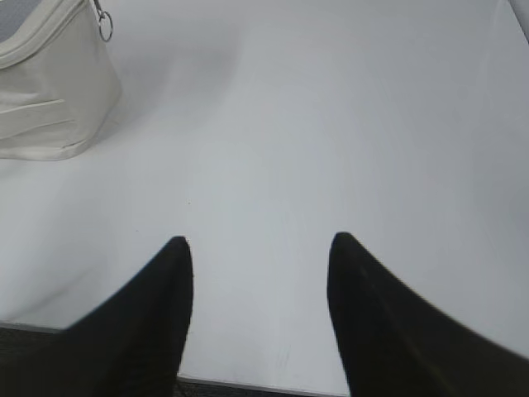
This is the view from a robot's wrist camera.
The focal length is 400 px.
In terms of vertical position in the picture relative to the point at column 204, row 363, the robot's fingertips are further up.
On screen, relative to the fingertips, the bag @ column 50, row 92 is higher.
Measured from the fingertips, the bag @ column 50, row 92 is 32 centimeters away.
